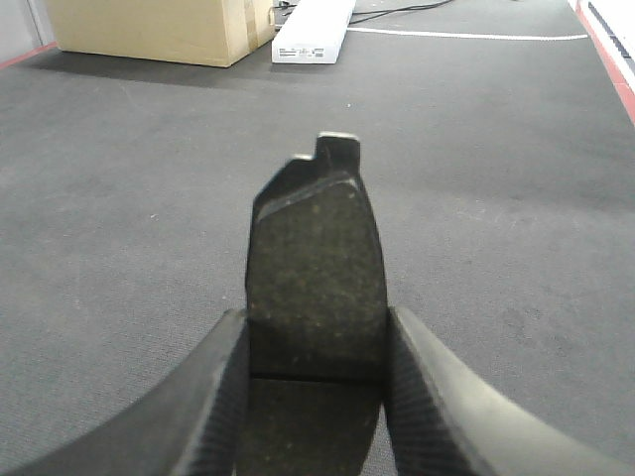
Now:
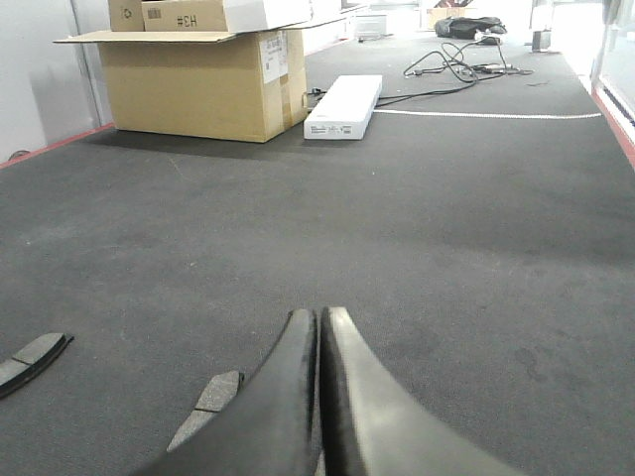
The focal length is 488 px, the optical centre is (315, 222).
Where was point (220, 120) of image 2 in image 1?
[177, 41]
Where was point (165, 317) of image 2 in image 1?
[124, 281]
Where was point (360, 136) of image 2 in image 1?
[334, 60]
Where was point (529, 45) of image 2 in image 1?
out of view
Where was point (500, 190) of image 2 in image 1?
[484, 125]
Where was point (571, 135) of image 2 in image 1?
[556, 59]
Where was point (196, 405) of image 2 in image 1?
hidden
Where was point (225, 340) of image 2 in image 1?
[193, 307]
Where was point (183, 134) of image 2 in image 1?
[135, 56]
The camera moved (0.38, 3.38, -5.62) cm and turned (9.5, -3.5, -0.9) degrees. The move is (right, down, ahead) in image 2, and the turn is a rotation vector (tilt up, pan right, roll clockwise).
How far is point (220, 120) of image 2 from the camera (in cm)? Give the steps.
Match in image 1: (177, 41)
Lens distortion: small
Without the rotation = (177, 41) rotated by (-9.5, 3.5, 0.9) degrees = (216, 129)
Parallax in y = 129 - 120 = 9 px, too small to triangulate
Depth ≈ 117.2 cm
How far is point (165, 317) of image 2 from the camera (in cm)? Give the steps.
Match in image 1: (124, 281)
Lens distortion: small
Without the rotation = (124, 281) rotated by (-9.5, 3.5, 0.9) degrees = (150, 360)
Parallax in y = 360 - 317 = 43 px
Pixels from centre = 360 - 222 = 138 px
Depth = (focal length × move down - pixels from centre × move ahead) / parallax = (488 × 3.38 - 138 × (-5.62)) / 43 = (1649.44 - (-775.56)) / 43 = 2425 / 43 = 56.4 cm
